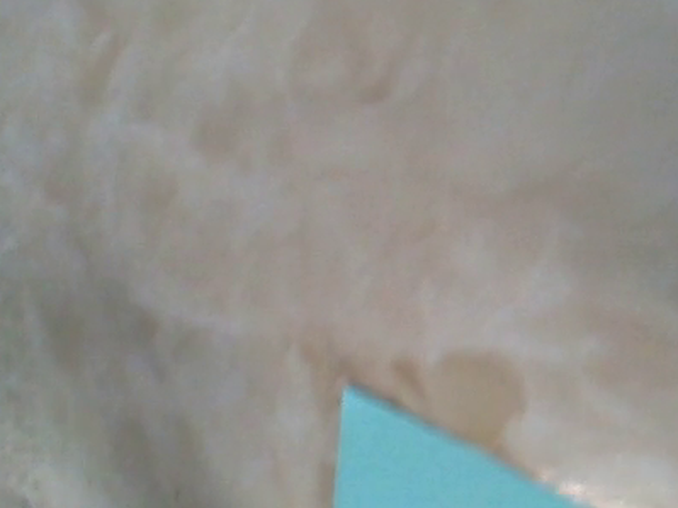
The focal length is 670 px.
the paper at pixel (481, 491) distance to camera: 15.5 cm.
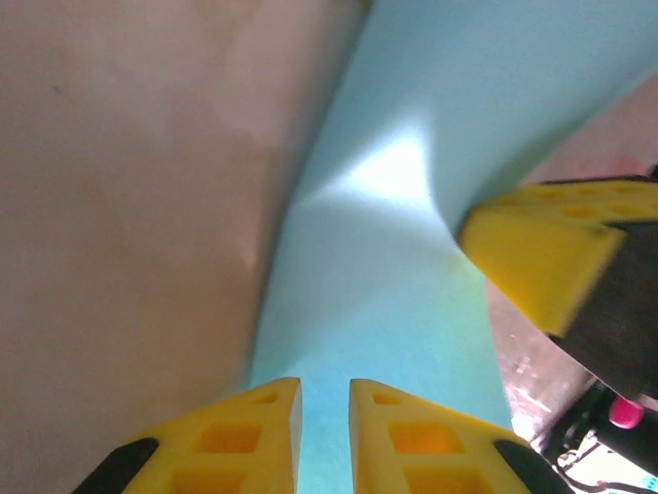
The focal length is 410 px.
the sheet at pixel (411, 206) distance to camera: 11.2 cm.
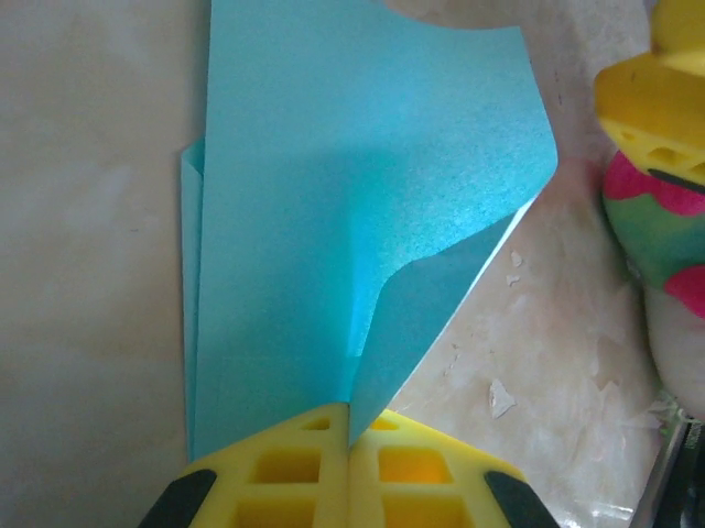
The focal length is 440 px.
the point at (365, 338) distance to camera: 11.1 cm.
